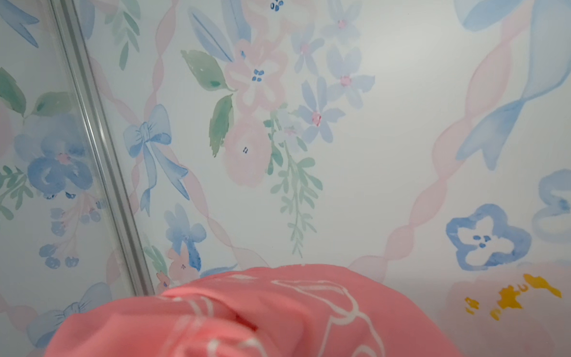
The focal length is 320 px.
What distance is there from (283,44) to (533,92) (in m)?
0.249

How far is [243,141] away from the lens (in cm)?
45.1

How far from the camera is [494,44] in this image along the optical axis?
27.6cm

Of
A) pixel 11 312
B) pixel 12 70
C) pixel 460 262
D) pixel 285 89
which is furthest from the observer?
pixel 12 70

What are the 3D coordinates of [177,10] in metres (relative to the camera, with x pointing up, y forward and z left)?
(0.222, 0.489, 0.156)

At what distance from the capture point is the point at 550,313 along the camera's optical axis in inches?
10.65

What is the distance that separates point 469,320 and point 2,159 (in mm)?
693

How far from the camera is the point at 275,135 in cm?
41.8

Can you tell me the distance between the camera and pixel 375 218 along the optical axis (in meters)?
0.355

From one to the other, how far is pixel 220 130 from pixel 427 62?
11.05 inches

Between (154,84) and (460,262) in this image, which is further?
(154,84)

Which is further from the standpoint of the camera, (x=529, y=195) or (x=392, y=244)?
(x=392, y=244)

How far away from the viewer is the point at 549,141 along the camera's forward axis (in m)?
0.261

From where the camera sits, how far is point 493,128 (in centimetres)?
28.2

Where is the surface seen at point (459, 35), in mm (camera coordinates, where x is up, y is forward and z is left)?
(111, 290, -146)

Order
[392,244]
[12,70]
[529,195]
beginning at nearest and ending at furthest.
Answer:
[529,195]
[392,244]
[12,70]

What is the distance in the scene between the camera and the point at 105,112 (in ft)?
2.103

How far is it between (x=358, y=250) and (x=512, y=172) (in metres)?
0.165

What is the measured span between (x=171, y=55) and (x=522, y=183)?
47.3cm

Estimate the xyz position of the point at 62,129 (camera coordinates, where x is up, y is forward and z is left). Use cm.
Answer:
(8.3, 60.2, 41.2)

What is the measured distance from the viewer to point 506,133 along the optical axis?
27.7 centimetres

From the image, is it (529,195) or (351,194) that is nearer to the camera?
(529,195)

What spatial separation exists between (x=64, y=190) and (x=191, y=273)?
27.3 cm
